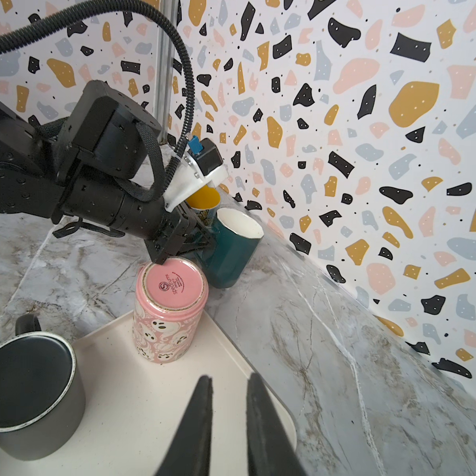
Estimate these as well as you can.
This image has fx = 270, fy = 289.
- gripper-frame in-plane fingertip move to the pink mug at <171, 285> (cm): left: 6.7 / down: 10.6
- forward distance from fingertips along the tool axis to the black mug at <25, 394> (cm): 9.0
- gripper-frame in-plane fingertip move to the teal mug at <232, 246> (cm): right: 0.7 / down: 11.1
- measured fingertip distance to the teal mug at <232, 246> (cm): 31.5
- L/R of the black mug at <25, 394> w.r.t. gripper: left
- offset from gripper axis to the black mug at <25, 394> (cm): left: 17.5 / down: 13.2
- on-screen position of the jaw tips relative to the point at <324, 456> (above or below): above
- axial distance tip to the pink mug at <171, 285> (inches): 7.9
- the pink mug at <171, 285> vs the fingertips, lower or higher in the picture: higher
